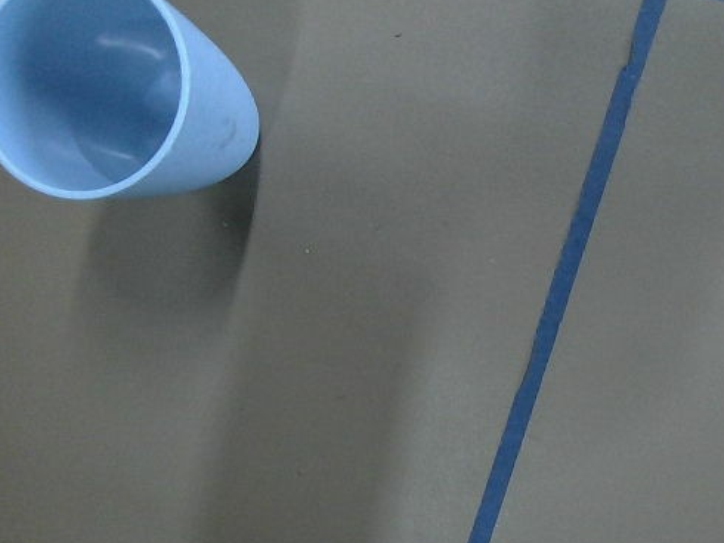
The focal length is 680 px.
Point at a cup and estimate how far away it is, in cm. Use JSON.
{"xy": [104, 96], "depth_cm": 29.8}
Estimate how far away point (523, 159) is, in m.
0.322
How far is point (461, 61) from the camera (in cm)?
32.0
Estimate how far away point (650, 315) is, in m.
0.322
